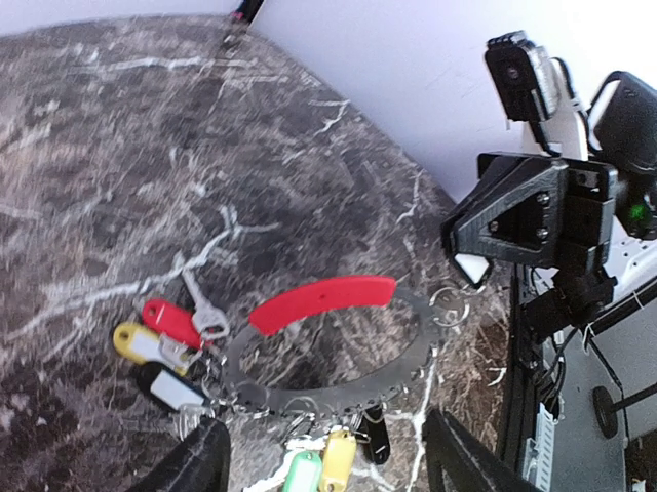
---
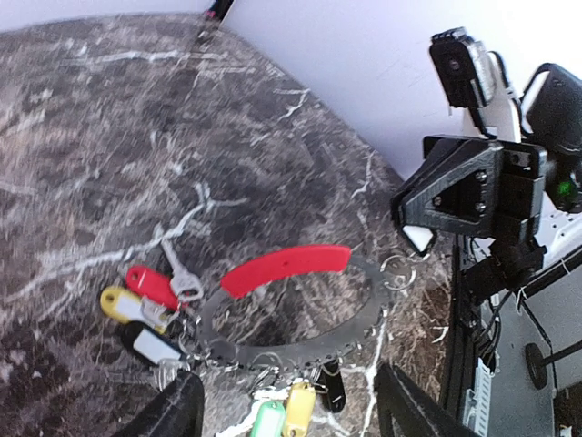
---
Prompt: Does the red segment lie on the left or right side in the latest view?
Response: left

